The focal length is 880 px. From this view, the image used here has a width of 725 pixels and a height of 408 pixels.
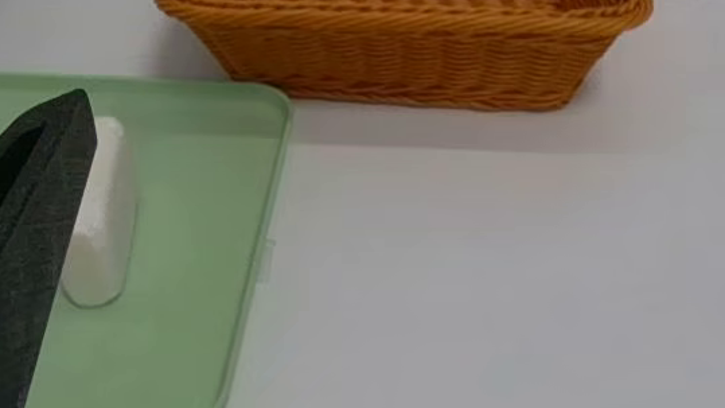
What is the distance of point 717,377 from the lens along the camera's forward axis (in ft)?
1.350

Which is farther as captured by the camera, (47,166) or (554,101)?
(554,101)

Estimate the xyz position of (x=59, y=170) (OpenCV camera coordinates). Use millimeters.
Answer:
(-37, -4, 106)

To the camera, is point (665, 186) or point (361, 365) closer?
point (361, 365)

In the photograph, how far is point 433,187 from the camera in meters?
0.510

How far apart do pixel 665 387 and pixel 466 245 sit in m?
0.123

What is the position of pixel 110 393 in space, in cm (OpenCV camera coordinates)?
(-11.7, 8.8, 40.8)

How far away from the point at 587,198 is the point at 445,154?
8.7 centimetres

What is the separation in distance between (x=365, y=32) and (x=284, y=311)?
0.549ft

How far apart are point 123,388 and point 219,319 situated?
0.057m

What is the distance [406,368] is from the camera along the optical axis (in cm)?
41.8

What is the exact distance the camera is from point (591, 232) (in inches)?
18.90

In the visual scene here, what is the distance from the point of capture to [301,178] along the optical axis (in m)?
0.518

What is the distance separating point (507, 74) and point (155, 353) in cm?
26.1

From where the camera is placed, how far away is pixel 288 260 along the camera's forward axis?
46.9 centimetres

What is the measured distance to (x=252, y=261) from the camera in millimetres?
461

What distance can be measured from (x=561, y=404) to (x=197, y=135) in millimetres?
275

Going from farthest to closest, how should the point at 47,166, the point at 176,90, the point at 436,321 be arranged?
the point at 176,90 → the point at 436,321 → the point at 47,166

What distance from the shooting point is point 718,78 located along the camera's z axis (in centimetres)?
58.4

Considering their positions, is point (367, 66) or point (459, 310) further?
point (367, 66)

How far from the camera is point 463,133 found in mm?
545

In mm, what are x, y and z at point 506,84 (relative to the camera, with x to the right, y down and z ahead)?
(88, -74, 534)

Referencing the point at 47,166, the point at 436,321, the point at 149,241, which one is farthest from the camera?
the point at 149,241
